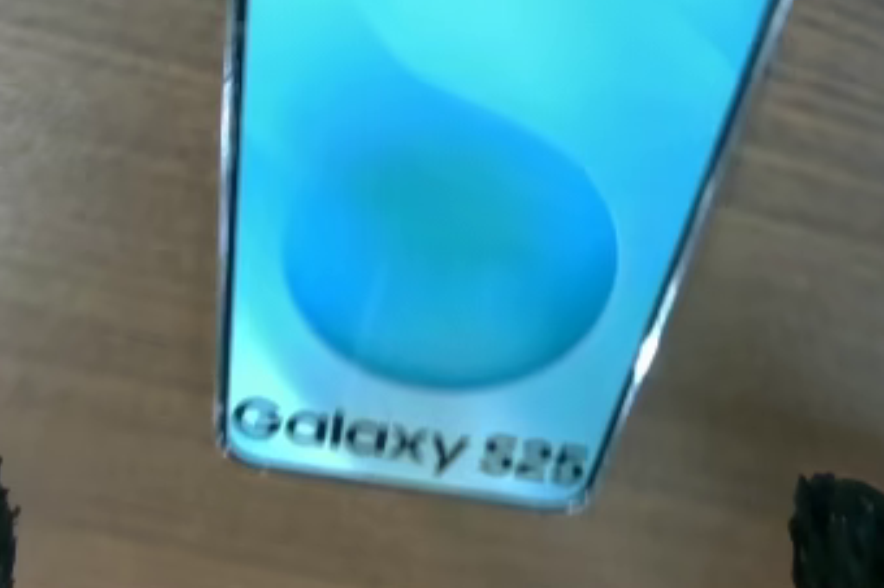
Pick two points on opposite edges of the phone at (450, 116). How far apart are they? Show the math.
Actual size ≈ 7.2 cm
Endpoints: (223, 104), (732, 131)
Size in pixels = sqrt((732 - 223)^2 + (131 - 104)^2) = 510 px
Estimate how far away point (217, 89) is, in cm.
12.5
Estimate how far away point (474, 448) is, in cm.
15.0
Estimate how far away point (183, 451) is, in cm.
16.5
